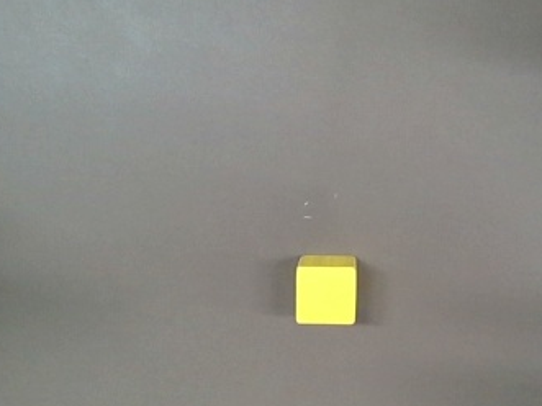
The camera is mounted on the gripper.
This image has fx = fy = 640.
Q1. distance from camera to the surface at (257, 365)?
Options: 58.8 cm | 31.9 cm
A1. 58.8 cm

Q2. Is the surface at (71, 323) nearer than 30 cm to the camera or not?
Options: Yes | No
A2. No

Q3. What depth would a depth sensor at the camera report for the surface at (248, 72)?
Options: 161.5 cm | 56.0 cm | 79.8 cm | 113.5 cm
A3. 56.0 cm

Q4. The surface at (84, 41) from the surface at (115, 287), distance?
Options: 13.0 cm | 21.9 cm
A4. 21.9 cm

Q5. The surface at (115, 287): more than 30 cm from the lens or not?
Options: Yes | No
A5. Yes

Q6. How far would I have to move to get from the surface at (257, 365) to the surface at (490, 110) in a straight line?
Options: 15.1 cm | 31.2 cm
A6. 31.2 cm

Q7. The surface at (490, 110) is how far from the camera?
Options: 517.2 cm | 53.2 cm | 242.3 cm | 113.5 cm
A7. 53.2 cm

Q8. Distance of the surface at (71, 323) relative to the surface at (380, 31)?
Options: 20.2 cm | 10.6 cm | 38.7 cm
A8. 38.7 cm

